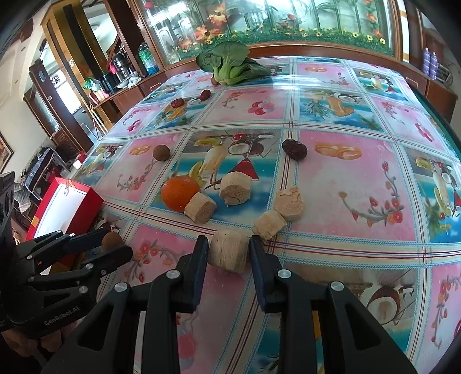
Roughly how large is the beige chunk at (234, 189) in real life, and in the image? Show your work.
Actual size ≈ 2.9 cm
Endpoints: (233, 205), (236, 171)
Size in the image = √((236 - 233)² + (205 - 171)²) = 34 px
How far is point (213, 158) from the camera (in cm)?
19.7
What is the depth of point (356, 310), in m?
0.047
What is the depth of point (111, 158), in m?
0.286
